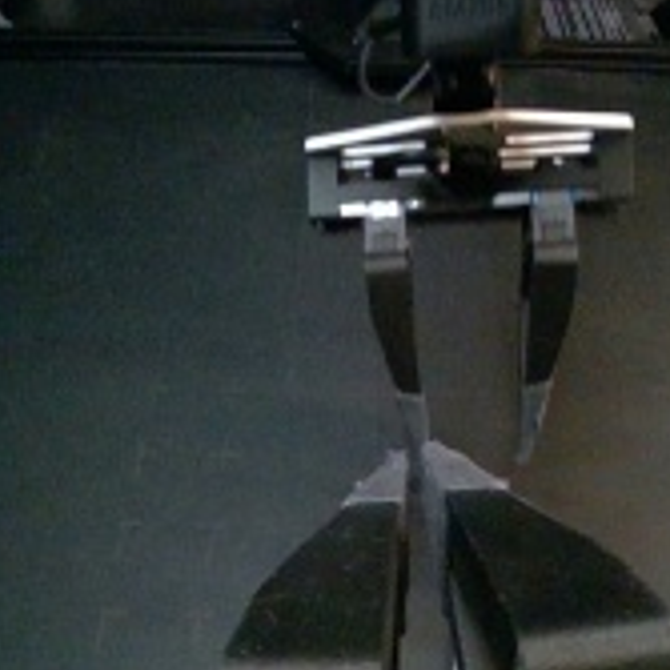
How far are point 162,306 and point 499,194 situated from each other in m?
0.30

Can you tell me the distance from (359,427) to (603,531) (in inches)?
6.38

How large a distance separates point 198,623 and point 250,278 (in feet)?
0.72

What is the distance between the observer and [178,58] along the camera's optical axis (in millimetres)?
709

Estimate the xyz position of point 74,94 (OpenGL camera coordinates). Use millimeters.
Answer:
(-263, 183, -676)

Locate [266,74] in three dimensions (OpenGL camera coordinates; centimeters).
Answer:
(-7.1, 20.8, -69.0)

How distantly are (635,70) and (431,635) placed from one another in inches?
22.47

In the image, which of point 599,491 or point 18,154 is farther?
point 18,154

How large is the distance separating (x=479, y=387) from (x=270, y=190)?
0.24 metres

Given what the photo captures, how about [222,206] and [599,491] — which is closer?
[599,491]

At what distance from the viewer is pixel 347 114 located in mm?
639

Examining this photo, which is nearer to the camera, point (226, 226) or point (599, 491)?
point (599, 491)

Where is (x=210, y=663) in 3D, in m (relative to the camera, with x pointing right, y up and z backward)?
(-0.065, -0.130, -0.333)

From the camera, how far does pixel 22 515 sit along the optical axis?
39.2 cm

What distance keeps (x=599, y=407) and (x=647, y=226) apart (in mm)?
179

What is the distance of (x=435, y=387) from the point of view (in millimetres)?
434

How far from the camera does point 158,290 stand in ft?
1.64

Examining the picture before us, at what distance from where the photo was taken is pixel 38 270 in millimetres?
518

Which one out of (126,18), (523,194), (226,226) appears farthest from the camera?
(126,18)

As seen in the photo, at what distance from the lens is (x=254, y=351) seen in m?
0.46

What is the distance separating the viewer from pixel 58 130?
636 mm

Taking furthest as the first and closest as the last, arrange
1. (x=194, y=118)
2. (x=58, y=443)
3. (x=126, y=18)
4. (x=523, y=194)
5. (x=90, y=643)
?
(x=126, y=18) > (x=194, y=118) > (x=58, y=443) > (x=90, y=643) > (x=523, y=194)

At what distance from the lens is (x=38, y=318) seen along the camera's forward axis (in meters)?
0.49
